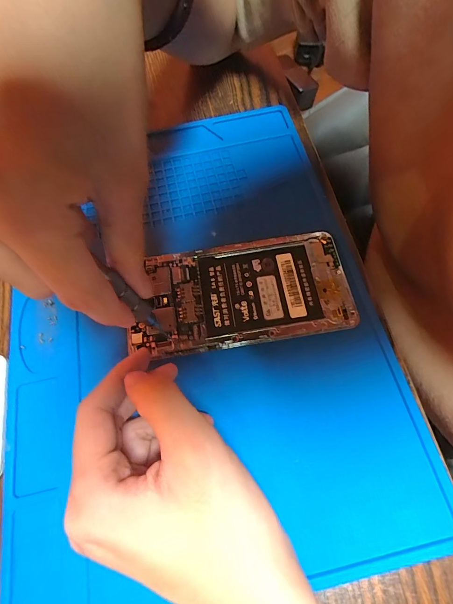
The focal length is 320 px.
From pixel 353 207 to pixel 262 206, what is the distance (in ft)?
1.435

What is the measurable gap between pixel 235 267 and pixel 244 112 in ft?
0.497

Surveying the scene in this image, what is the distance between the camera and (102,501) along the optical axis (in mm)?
112

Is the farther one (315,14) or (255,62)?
(255,62)

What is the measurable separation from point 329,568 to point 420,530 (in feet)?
0.164

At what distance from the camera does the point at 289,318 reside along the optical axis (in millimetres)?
196

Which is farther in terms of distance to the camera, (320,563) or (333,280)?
(333,280)

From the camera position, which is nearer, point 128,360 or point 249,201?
point 128,360

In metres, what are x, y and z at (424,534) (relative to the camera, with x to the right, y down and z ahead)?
(0.098, 0.115, 0.156)

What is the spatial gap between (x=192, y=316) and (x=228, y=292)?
0.093 feet

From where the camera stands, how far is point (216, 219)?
0.763 feet

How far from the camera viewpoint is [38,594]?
151mm

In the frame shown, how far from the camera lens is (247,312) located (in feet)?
0.653

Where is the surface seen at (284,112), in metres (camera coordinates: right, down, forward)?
(0.049, -0.162, 0.270)

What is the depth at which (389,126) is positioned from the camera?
235 millimetres

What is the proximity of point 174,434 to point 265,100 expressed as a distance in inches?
11.25

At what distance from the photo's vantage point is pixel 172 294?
0.202m

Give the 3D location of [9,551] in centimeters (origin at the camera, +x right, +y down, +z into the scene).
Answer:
(-11.0, 12.7, 16.0)

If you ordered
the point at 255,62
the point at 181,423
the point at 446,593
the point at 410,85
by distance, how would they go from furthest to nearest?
the point at 255,62 > the point at 410,85 > the point at 446,593 > the point at 181,423

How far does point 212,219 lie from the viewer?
0.761 ft

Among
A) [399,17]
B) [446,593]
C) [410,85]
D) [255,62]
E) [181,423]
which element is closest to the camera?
[181,423]

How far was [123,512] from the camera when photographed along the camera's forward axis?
11.2 cm

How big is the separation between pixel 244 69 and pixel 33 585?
398mm
